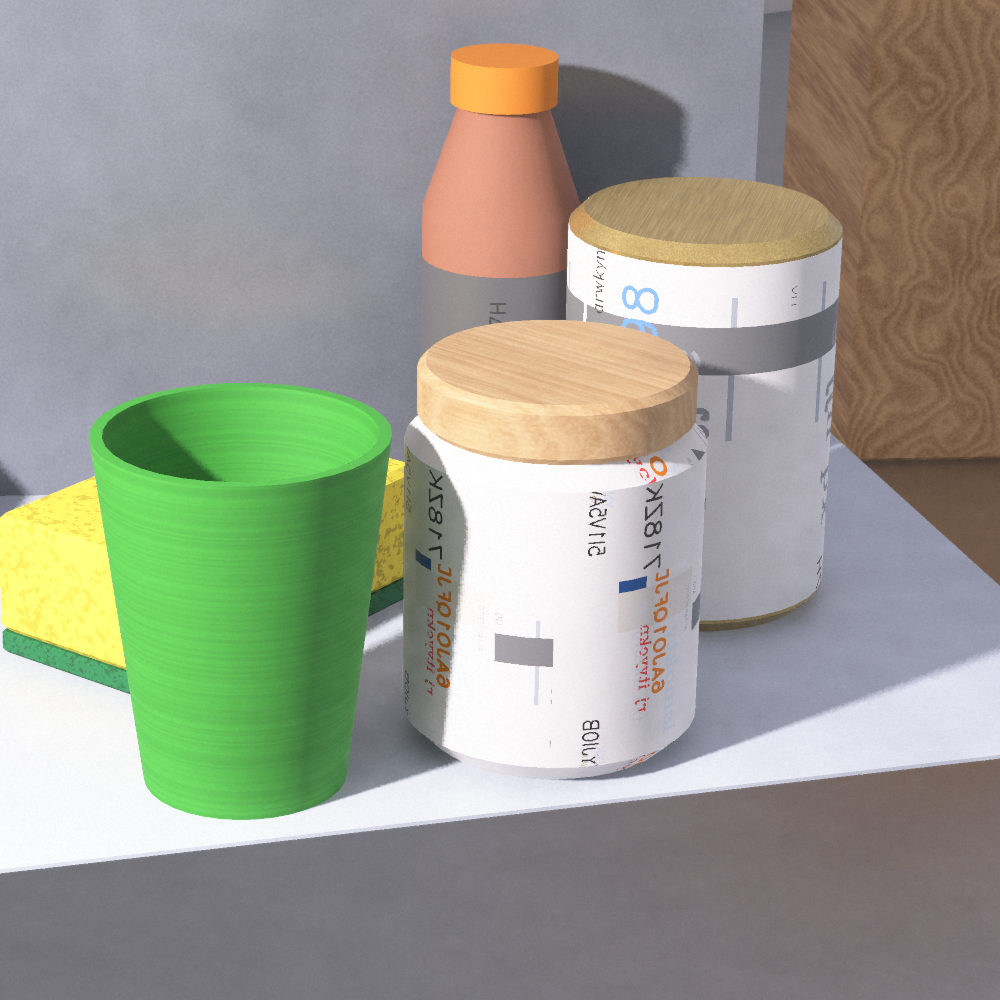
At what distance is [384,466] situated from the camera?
2.362ft

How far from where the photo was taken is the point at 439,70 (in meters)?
0.893

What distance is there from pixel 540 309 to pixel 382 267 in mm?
69

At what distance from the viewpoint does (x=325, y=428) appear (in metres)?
0.752

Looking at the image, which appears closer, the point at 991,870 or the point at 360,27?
the point at 360,27

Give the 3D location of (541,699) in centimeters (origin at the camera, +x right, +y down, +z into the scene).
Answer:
(1.0, 4.8, 74.3)

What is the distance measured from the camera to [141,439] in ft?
2.444

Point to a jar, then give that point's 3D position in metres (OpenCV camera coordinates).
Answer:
(553, 547), at (0.013, 0.011, 0.729)

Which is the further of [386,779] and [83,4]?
[83,4]

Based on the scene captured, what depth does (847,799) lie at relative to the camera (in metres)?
2.528

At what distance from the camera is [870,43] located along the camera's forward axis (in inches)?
122.20

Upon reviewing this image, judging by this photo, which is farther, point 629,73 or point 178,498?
point 629,73

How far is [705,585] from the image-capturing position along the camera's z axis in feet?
2.736

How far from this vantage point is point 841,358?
3.271 metres

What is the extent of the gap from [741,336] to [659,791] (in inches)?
5.10

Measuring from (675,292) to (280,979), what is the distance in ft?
4.943

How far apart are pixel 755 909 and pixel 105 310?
59.89 inches

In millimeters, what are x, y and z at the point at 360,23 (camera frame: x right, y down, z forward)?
(-40, -137, 886)
